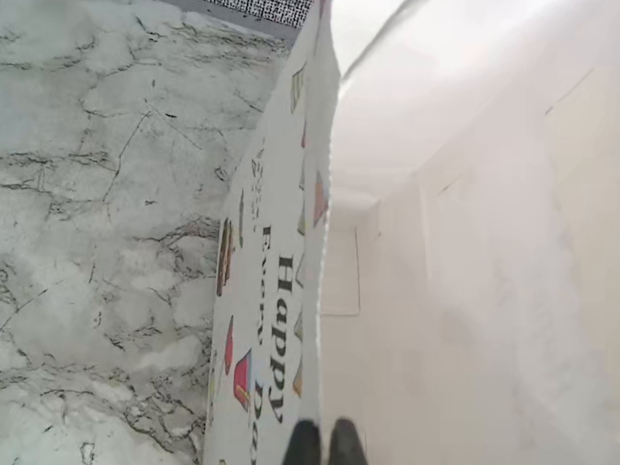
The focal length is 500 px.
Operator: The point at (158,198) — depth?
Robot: 0.379 m
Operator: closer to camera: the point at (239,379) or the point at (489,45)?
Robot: The point at (489,45)
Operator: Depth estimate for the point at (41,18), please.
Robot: 0.397 m
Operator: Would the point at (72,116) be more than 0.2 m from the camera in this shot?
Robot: Yep
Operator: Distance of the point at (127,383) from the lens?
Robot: 0.336 m
